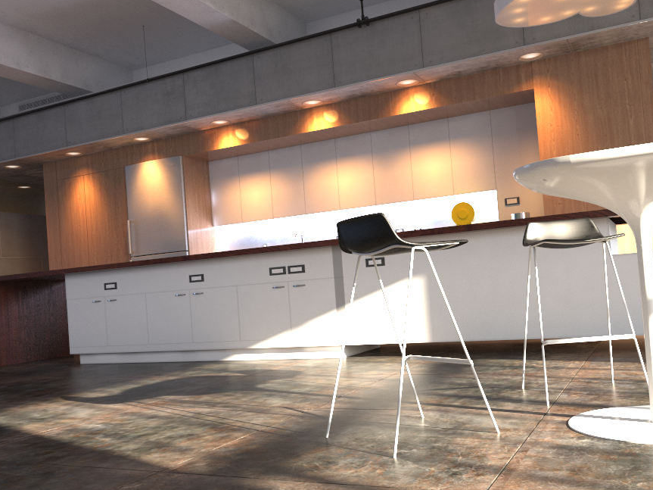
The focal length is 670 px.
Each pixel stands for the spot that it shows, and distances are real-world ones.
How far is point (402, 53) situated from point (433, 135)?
123cm

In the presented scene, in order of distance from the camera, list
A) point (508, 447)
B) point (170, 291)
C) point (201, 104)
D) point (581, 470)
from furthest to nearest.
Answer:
point (201, 104) > point (170, 291) > point (508, 447) > point (581, 470)

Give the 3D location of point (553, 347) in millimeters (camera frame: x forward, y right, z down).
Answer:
(5070, 1732, 779)

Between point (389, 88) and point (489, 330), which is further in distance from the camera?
point (389, 88)

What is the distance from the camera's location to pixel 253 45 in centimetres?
792

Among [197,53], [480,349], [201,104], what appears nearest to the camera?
[480,349]

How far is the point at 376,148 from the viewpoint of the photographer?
8.18m

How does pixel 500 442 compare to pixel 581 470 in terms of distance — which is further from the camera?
pixel 500 442

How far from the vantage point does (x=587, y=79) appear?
21.6ft

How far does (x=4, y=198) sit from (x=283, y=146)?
5118 mm

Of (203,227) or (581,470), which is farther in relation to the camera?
(203,227)

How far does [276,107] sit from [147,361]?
329 cm

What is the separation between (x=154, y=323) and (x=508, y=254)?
10.9 ft

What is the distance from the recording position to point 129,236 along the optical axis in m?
9.08

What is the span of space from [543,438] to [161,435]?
5.16 ft

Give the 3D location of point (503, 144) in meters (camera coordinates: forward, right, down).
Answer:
(7.50, 1.97, -1.12)

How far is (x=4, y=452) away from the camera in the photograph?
2744 millimetres

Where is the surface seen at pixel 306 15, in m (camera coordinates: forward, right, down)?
(8.43, -0.26, -2.84)

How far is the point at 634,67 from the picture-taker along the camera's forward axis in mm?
6410

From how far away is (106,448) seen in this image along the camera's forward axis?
2668mm

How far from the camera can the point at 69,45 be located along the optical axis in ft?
29.0

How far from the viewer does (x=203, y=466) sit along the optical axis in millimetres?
2271

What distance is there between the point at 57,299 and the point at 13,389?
319cm
